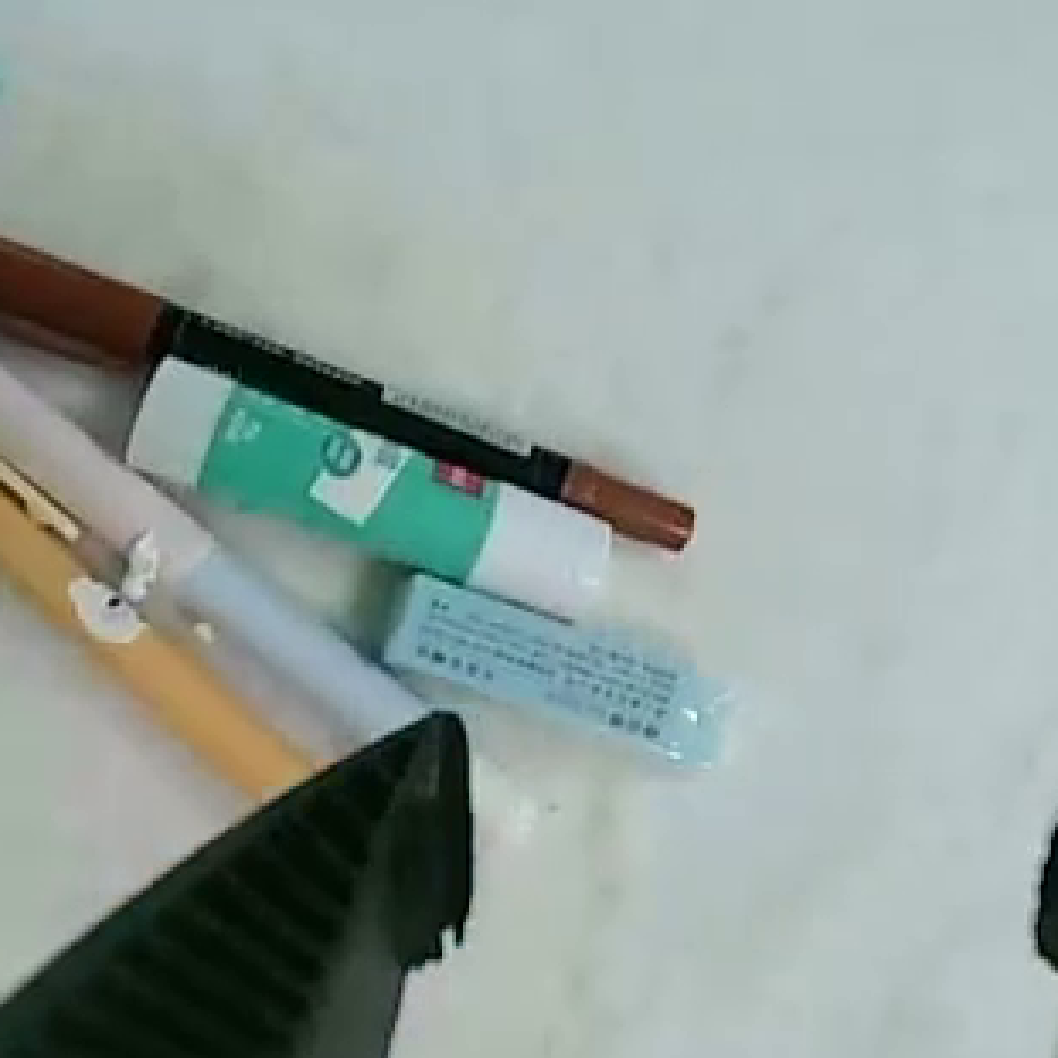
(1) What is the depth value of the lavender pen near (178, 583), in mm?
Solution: 250
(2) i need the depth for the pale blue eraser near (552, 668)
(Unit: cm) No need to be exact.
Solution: 26
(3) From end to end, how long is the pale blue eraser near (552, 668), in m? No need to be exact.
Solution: 0.06
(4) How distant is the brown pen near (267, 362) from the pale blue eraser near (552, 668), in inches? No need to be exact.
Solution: 3
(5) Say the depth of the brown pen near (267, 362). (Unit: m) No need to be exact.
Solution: 0.26
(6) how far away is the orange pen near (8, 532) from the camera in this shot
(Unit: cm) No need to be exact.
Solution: 24
